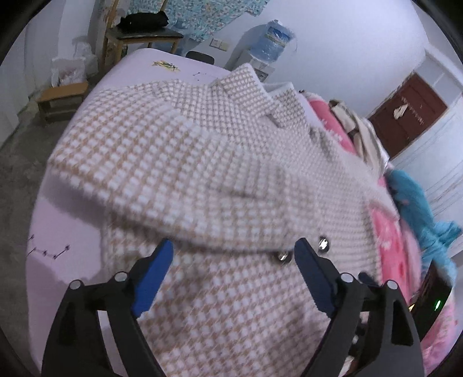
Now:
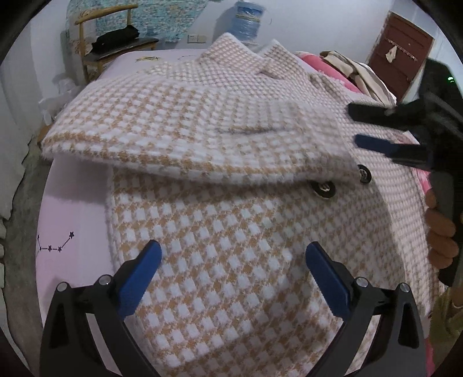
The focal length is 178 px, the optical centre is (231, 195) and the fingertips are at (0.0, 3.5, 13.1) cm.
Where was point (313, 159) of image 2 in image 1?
[278, 236]
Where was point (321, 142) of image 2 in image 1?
[292, 218]
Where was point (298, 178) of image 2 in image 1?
[261, 250]
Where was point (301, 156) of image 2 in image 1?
[269, 232]
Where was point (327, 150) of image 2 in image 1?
[294, 225]
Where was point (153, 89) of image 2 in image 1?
[160, 128]
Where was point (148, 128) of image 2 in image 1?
[149, 174]
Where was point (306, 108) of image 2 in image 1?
[292, 176]
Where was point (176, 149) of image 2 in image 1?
[170, 213]
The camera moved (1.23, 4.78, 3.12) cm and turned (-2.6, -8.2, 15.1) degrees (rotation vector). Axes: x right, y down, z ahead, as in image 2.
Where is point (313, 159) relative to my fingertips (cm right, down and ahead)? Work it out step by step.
In image 1: (278, 236)
Lens distortion: too large to triangulate
Depth ≈ 14.3 cm
Right of the camera ≈ 7.2 cm
Down from the camera ≈ -3.2 cm
Offset = (right, down, depth) - fingertips = (7.2, -3.2, 14.3) - (0.0, 3.5, 13.1) = (7.2, -6.7, 1.2) cm
Between the fingers? no
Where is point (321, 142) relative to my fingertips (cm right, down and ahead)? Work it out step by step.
In image 1: (292, 218)
Lens distortion: too large to triangulate
Depth ≈ 15.8 cm
Right of the camera ≈ 9.1 cm
Down from the camera ≈ -5.4 cm
Offset = (right, down, depth) - fingertips = (9.1, -5.4, 15.8) - (0.0, 3.5, 13.1) = (9.1, -8.9, 2.7) cm
Between the fingers? no
